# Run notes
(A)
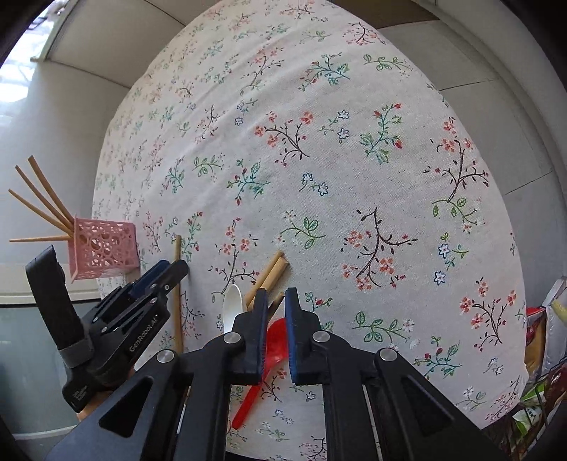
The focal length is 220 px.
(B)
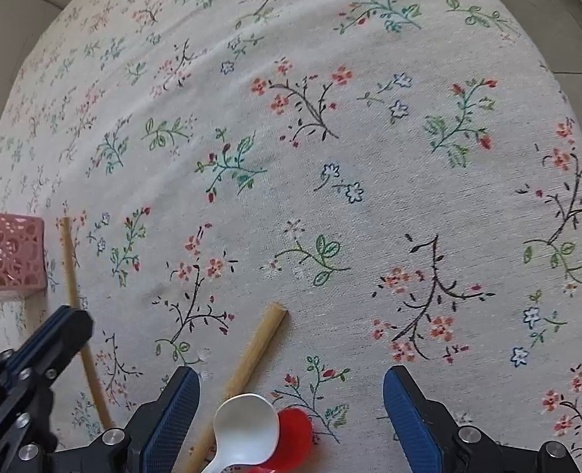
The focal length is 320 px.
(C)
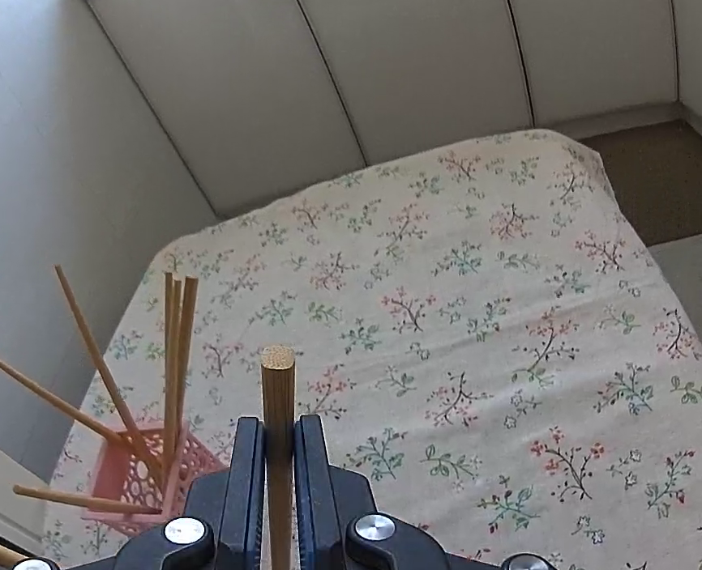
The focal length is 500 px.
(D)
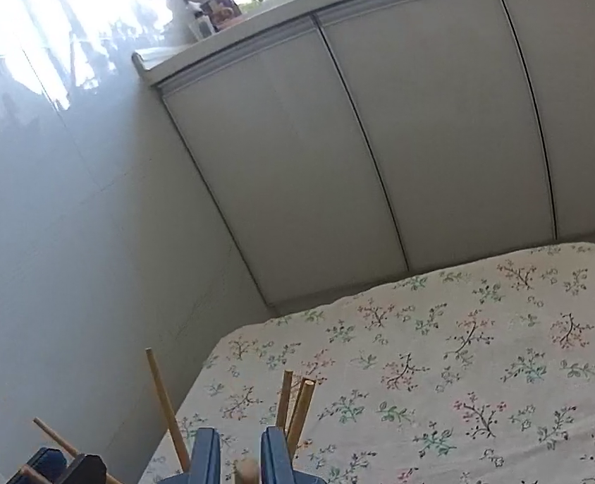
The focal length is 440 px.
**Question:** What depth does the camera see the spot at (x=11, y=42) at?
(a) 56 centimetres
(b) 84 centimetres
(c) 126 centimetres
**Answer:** (a) 56 centimetres

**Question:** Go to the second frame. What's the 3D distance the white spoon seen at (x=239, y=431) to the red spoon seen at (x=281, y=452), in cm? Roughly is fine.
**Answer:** 2 centimetres

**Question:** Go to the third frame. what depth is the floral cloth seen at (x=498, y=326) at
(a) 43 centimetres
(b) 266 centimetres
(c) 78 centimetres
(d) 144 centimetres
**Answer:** (a) 43 centimetres

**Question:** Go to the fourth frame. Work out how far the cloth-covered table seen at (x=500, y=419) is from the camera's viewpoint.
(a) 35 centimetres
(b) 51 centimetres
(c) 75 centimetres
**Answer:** (a) 35 centimetres

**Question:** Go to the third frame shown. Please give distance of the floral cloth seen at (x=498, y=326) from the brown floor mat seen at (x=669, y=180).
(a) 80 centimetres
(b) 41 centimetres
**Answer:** (a) 80 centimetres

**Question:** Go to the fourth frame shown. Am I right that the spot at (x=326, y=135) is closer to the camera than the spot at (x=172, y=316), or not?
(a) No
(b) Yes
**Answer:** (a) No

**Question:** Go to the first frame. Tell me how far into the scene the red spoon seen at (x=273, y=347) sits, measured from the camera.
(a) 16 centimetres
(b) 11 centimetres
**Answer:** (a) 16 centimetres

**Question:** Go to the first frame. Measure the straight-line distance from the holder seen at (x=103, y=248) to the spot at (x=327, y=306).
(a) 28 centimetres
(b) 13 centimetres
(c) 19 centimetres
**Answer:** (a) 28 centimetres

